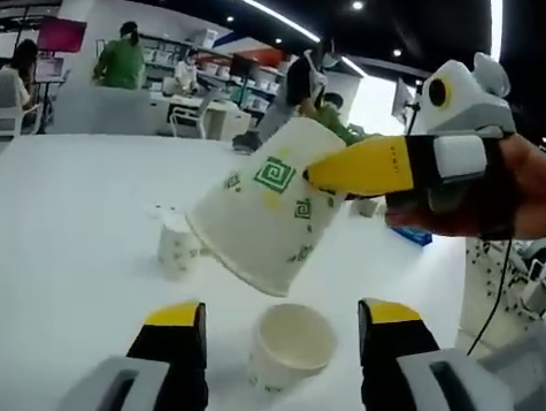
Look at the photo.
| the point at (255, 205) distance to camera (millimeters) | 112 |
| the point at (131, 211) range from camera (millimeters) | 433 |
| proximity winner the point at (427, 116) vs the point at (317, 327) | point at (427, 116) |
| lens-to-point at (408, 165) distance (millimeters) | 99 |
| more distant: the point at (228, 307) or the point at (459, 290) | point at (459, 290) |
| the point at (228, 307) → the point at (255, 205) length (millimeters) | 252 |
